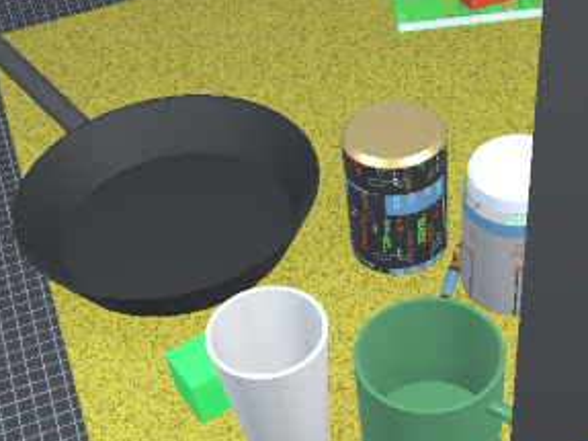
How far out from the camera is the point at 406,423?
554 mm

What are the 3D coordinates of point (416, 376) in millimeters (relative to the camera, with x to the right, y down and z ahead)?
(82, 104, 656)

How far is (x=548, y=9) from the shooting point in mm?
315

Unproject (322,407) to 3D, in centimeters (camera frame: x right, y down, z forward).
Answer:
(1.7, 11.2, 59.0)

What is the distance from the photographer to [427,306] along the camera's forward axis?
611mm

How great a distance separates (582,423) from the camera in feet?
1.517

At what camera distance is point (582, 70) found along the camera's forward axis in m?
0.328

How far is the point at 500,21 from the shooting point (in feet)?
3.216

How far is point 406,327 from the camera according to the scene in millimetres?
621

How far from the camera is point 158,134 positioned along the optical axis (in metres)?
0.873

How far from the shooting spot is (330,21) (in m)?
1.016
